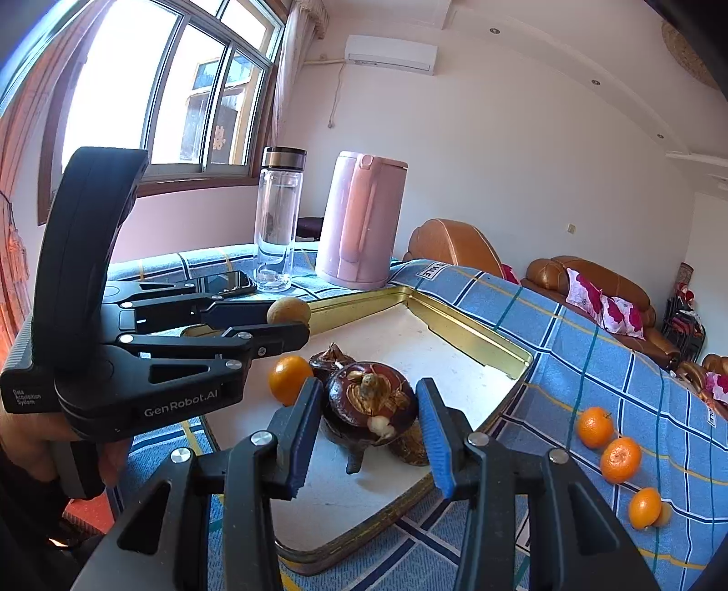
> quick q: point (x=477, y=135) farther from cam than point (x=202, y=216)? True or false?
True
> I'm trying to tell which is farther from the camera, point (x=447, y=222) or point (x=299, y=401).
point (x=447, y=222)
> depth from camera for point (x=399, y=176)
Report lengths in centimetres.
41.5
